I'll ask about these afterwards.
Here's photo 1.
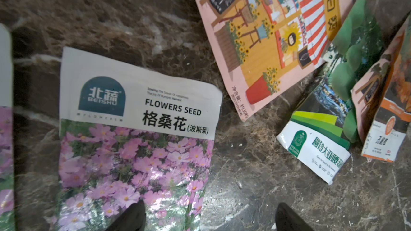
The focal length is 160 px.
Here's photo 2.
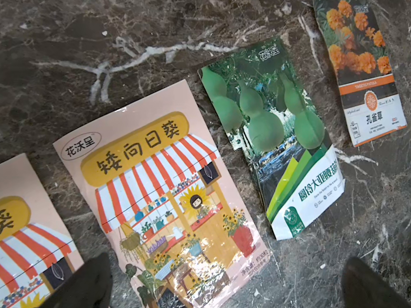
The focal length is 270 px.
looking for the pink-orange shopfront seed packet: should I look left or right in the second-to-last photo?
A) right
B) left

A) right

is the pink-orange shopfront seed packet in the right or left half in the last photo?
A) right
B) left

B) left

